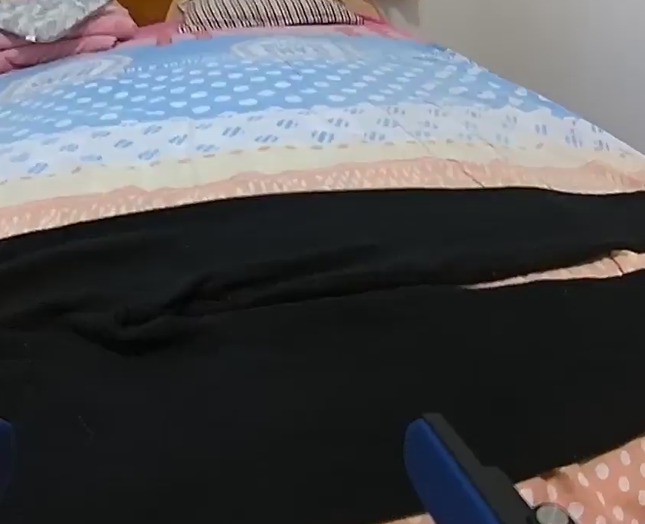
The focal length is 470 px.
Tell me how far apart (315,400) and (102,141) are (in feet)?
1.646

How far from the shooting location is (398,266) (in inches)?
14.15

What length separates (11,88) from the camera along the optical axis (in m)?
0.916

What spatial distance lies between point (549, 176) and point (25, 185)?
65.1 centimetres

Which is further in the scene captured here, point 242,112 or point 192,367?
point 242,112

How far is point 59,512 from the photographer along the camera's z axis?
17.8 cm

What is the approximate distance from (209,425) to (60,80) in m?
1.011

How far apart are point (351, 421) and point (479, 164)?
0.419 meters

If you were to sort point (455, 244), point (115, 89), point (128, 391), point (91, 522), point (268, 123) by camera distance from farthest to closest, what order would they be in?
point (115, 89), point (268, 123), point (455, 244), point (128, 391), point (91, 522)

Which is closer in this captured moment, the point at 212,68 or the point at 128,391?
the point at 128,391

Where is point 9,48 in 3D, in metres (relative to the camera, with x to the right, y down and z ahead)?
(-0.883, -0.665, 1.076)

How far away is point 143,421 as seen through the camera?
22.8 cm

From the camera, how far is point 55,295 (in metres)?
0.322

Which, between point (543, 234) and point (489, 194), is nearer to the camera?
point (543, 234)

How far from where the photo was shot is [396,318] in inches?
12.42

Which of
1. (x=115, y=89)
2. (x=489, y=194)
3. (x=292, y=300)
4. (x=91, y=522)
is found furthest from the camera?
(x=115, y=89)

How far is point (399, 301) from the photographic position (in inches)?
12.97

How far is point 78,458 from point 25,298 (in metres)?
0.169

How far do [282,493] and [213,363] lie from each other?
9.0 cm

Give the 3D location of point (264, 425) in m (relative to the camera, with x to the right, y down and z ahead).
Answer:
(-0.028, 0.086, 0.238)

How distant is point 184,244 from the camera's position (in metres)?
0.378

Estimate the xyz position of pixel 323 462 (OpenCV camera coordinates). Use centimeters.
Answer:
(0.4, 10.0, 22.5)

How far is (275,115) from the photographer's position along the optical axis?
0.665 metres
